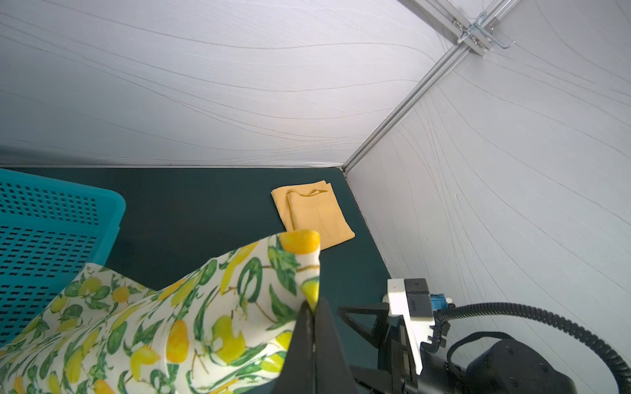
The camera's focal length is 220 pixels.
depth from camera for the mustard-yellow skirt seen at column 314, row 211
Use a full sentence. The mustard-yellow skirt seen at column 314, row 211 sits 70.9 cm from the camera.
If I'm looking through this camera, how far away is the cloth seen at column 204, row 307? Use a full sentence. The distance between the camera and the cloth seen at column 204, row 307 comes out to 12.0 cm.
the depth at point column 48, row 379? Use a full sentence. The distance between the lens and point column 48, row 379 is 19.0 cm.
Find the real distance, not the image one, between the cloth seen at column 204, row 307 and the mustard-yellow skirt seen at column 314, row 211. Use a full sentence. The real-world distance between the cloth seen at column 204, row 307 and the mustard-yellow skirt seen at column 314, row 211 is approximately 59.2 cm.
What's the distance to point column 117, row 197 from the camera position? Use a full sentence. Point column 117, row 197 appears at a camera distance of 41.5 cm.
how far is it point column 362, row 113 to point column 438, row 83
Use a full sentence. Going straight from point column 362, row 113 to point column 438, row 83 covers 23.2 cm.
